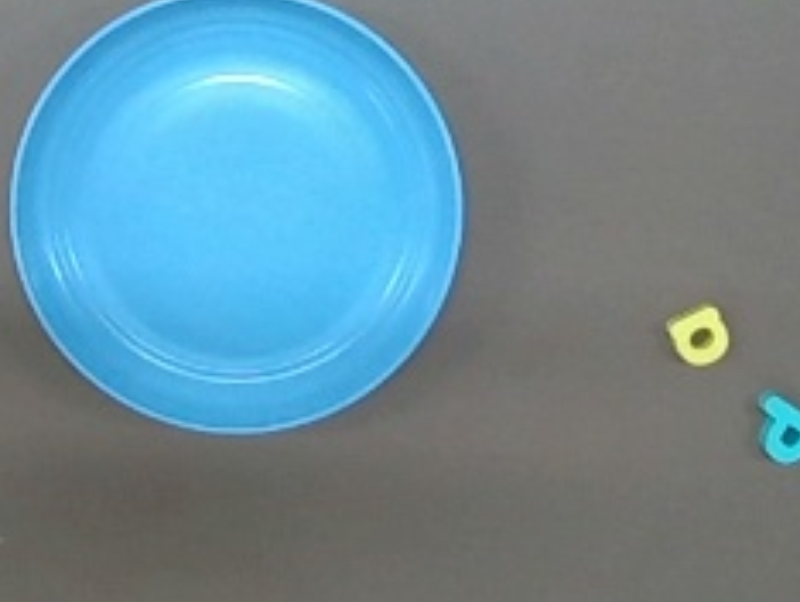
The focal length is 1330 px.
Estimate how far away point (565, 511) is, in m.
0.626
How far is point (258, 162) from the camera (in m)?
0.598
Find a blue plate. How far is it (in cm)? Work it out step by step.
Pixel: (237, 210)
Edges: (8, 210), (463, 210)
Apparent span = 463 - 8 = 455 px
True span: about 19.9 cm
Depth = focal length * true span / apparent span = 1330 * 19.9 / 455 = 58.2 cm
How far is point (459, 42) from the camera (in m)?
0.597
